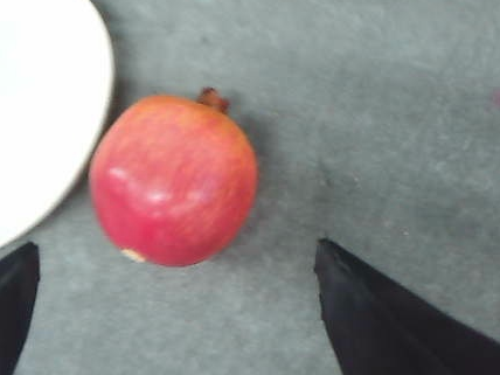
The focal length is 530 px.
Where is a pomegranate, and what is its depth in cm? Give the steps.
Location: (172, 179)
Edge pixels: (132, 106), (214, 254)
Size in the image = √((214 − 132)² + (254 − 106)²) = 169 px
Actual size ≈ 7.5 cm
Depth = focal length × actual size / size in the image = 530 × 7.5 / 169 = 23.5 cm
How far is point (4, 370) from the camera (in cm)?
10.4
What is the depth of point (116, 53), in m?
0.334
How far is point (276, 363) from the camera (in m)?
0.243
